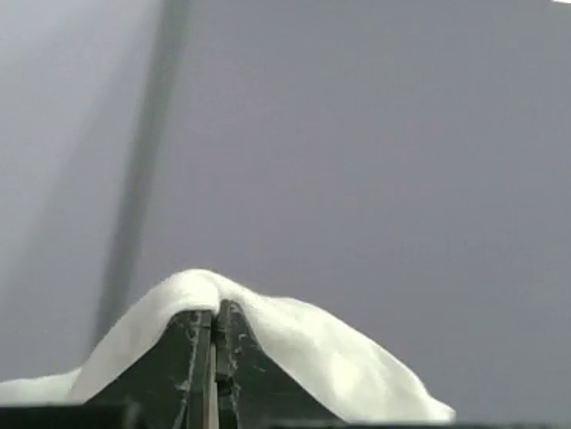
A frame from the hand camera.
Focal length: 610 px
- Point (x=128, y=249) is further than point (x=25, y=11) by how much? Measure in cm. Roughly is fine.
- 34 cm
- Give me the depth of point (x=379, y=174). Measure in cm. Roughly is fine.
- 92 cm
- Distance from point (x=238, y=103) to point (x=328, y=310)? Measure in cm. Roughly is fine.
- 36 cm
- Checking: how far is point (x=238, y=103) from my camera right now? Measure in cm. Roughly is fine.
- 100 cm
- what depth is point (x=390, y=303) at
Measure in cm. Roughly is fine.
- 90 cm
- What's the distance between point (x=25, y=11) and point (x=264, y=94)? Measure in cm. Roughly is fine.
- 40 cm
